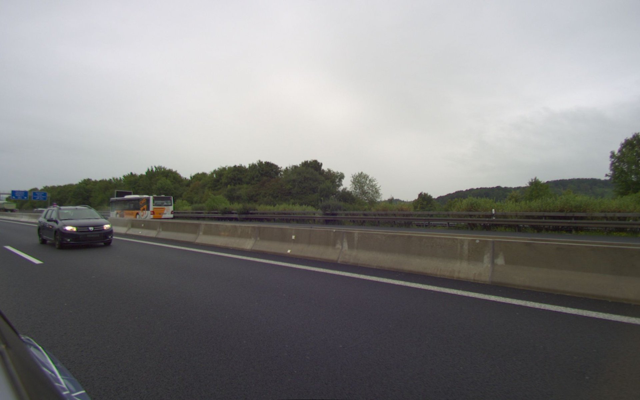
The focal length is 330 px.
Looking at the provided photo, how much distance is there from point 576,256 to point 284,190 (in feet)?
207

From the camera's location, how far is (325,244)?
29.1 ft

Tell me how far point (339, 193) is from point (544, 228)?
52.3 m

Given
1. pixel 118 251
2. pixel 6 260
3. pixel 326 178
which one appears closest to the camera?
pixel 6 260

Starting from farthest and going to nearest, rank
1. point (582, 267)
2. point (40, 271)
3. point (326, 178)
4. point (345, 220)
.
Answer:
point (326, 178) > point (345, 220) > point (40, 271) > point (582, 267)

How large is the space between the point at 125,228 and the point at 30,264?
973 centimetres

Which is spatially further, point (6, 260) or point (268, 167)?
point (268, 167)

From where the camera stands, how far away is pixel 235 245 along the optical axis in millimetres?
11229

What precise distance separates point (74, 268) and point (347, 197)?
6161cm

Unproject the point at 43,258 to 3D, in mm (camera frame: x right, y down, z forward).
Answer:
(-7989, 1713, 9799)

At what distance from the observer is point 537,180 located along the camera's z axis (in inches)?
1648

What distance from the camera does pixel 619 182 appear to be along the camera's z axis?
142 feet

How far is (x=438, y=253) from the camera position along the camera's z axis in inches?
271

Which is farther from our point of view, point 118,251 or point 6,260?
point 118,251

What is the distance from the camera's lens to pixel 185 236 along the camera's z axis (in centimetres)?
1369

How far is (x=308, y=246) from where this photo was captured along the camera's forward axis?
923 cm

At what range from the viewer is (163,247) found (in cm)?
1239

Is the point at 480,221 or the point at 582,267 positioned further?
the point at 480,221

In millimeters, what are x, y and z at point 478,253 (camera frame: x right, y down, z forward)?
(3147, 1028, 6390)

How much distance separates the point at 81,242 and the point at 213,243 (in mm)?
5365

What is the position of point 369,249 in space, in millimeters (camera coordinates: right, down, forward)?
(1307, 1173, 7994)

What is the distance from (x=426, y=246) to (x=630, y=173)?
47.9 metres

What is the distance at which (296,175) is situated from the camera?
69.4 meters
